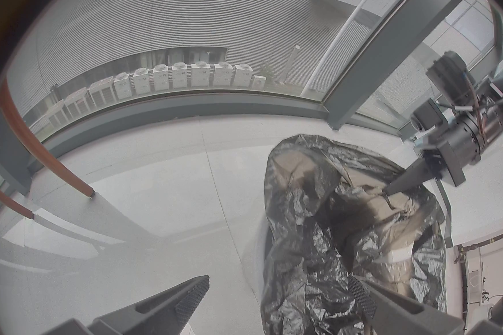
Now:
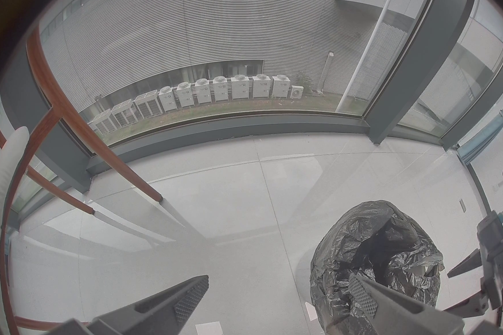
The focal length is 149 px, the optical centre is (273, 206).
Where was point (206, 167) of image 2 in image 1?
[144, 154]
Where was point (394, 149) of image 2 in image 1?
[353, 136]
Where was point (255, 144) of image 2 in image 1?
[202, 126]
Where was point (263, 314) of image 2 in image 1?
[216, 321]
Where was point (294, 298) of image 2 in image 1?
[249, 300]
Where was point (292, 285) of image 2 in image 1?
[246, 286]
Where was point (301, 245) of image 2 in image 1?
[253, 239]
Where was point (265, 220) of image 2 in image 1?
[210, 212]
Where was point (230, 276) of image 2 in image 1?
[173, 281]
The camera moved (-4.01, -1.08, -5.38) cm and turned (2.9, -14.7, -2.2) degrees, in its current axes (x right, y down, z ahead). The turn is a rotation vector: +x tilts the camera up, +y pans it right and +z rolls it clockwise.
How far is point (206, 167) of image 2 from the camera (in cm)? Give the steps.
Match in image 1: (144, 154)
Lens distortion: too large to triangulate
Depth by eye ≈ 47.3 cm
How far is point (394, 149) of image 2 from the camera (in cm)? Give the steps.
Match in image 1: (353, 136)
Lens distortion: too large to triangulate
Depth by eye ≈ 70.0 cm
